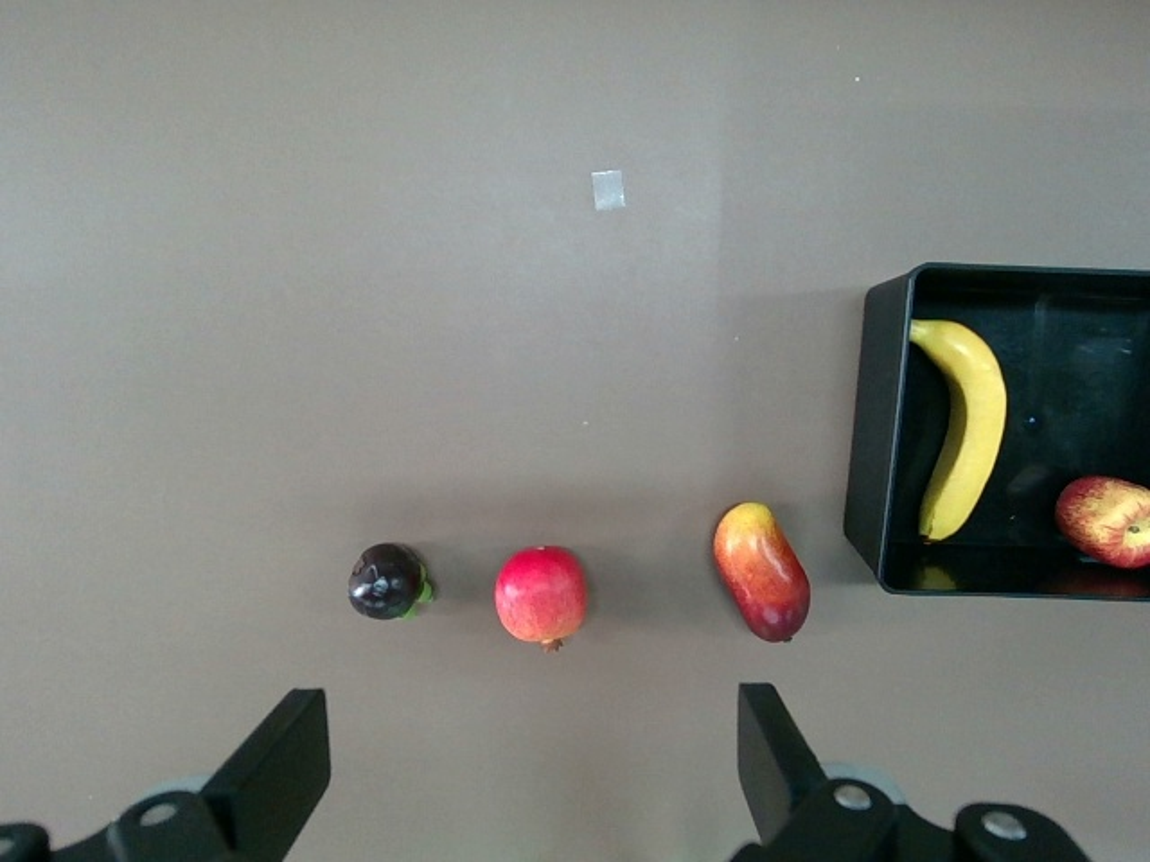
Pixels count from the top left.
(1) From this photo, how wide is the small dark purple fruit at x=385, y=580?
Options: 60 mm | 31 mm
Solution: 60 mm
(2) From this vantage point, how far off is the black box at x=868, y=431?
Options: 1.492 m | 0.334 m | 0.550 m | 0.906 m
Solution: 0.550 m
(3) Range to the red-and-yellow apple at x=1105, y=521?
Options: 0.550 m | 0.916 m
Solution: 0.550 m
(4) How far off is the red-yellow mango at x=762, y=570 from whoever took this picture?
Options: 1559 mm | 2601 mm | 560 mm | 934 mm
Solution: 560 mm
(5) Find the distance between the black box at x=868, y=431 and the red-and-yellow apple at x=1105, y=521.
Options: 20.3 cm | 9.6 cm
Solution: 20.3 cm
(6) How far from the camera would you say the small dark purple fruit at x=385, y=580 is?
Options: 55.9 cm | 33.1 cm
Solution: 55.9 cm
